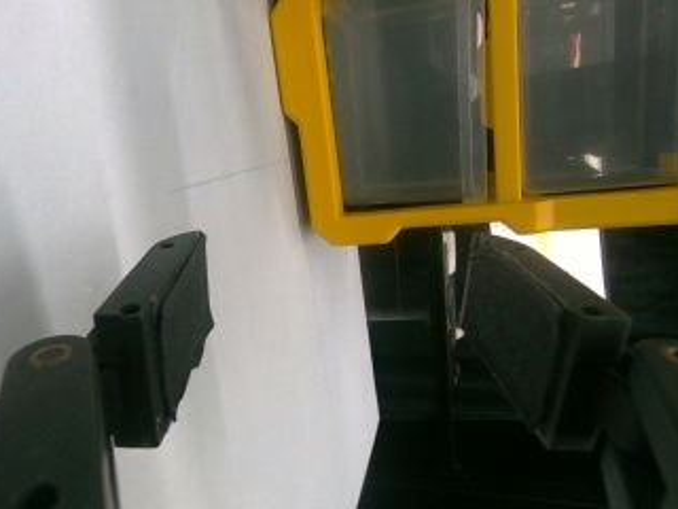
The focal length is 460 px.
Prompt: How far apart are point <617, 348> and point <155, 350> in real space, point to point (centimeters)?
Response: 7.1 cm

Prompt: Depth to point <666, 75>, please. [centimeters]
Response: 21.8 cm

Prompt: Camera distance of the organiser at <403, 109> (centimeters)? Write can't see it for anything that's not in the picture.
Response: 24.9 cm

